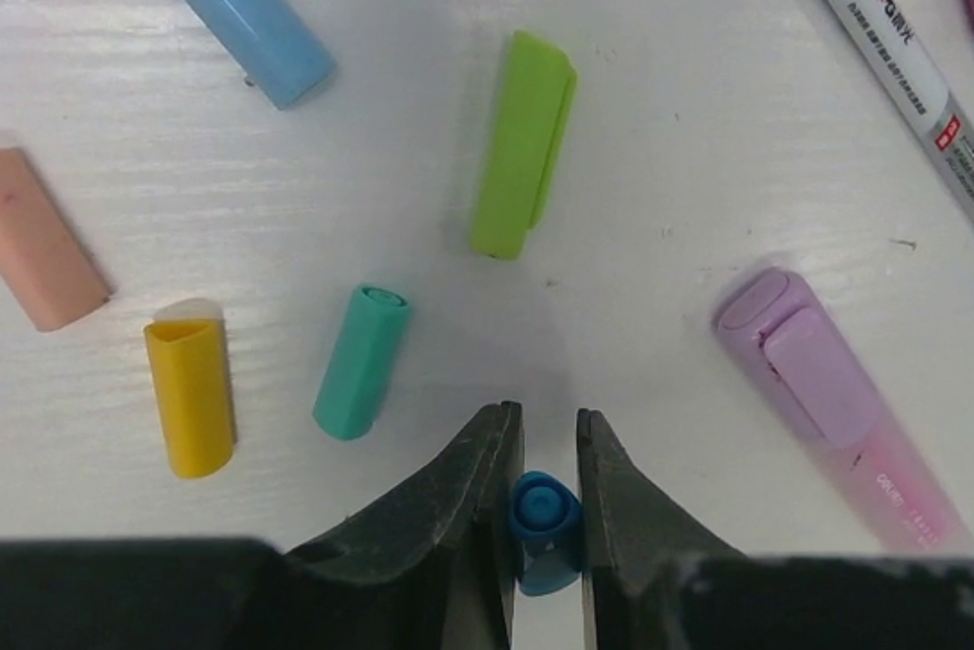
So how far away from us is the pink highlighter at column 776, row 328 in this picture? The camera is 15.4 cm from the pink highlighter at column 776, row 328.
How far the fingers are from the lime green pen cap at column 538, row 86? Something like 6.7 cm.
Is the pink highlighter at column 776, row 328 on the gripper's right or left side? Right for the pink highlighter at column 776, row 328.
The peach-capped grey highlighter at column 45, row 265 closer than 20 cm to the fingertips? Yes
